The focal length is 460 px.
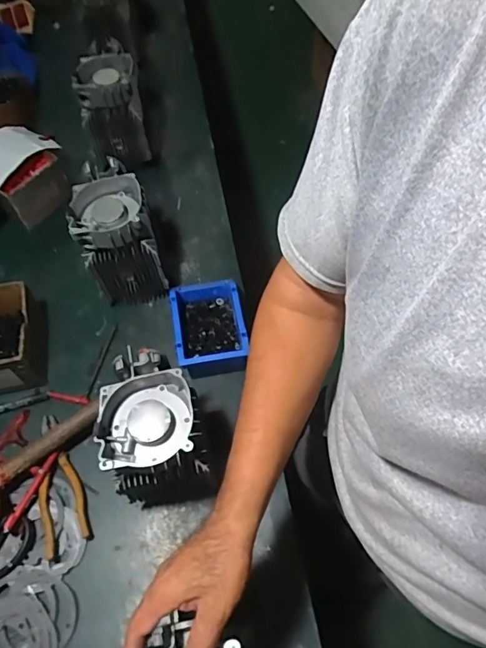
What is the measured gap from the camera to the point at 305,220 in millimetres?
352

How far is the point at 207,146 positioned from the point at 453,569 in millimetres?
1006

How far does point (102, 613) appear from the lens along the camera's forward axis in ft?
2.016

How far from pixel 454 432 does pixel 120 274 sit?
663 millimetres

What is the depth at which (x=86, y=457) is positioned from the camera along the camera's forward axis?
72.0cm

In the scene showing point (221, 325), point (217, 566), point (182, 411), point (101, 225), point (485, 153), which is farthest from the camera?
point (221, 325)

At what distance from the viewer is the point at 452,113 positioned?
0.639ft

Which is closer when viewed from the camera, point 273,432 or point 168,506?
point 273,432

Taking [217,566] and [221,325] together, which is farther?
[221,325]

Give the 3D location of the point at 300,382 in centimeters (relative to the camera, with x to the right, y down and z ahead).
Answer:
(5.4, 5.5, 43.2)

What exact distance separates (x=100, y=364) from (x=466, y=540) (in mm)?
642

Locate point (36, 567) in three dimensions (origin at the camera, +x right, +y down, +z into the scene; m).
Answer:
(-0.285, 0.335, 0.635)

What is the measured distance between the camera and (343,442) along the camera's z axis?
1.339ft

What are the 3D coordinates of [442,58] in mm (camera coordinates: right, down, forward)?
(84, -111, 193)

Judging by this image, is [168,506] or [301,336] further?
[168,506]

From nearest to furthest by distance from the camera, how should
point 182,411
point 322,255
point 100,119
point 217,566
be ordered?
point 322,255 < point 217,566 < point 182,411 < point 100,119

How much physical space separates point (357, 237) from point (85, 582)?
614mm

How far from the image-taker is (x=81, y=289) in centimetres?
87.4

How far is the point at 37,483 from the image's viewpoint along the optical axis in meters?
0.676

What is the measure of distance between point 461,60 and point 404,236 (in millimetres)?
77

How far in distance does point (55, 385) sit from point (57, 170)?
1.510ft

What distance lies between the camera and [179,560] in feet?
1.391

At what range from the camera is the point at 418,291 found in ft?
0.743
